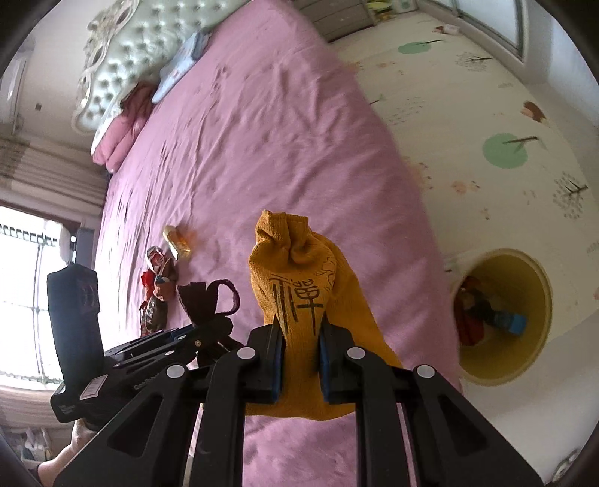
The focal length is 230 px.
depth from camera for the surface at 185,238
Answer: approximately 436 mm
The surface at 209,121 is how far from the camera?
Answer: approximately 494 mm
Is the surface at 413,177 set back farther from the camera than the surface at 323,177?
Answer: yes
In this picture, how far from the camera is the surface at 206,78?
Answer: approximately 634 mm
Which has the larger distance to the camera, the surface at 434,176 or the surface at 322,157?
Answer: the surface at 434,176
